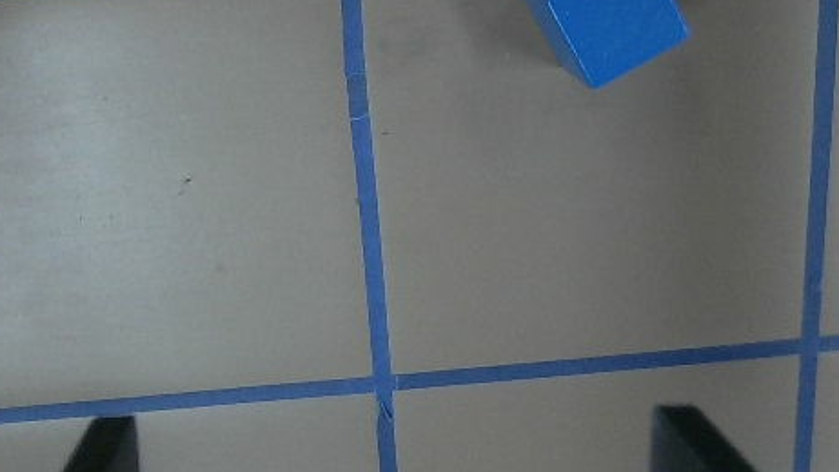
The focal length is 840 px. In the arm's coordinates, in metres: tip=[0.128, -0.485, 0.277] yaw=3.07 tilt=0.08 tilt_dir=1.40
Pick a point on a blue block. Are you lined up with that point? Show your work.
Blue block: pixel (607, 15)
Going straight down, the gripper lands at: (354, 135)
Offset right in the image ≈ 0.111 m
Offset up in the image ≈ 0.062 m
Image right, in the arm's axes = (cos(yaw), sin(yaw)) = (cos(3.07), sin(3.07)) = (-0.997, 0.072)
Image up, in the arm's axes = (-sin(yaw), cos(yaw)) = (-0.072, -0.997)
Move = offset right × image right + offset up × image up = 0.111 × (-0.997, 0.072) + 0.062 × (-0.072, -0.997) = (-0.115, -0.054) m
Target = tip + move = (0.128, -0.485) + (-0.115, -0.054) = (0.013, -0.539) m
Distance to move = √((-0.115)² + (-0.054)²) = 0.127 m
Lined up (within 0.02 m)? 0.127 ≥ 0.02, so no
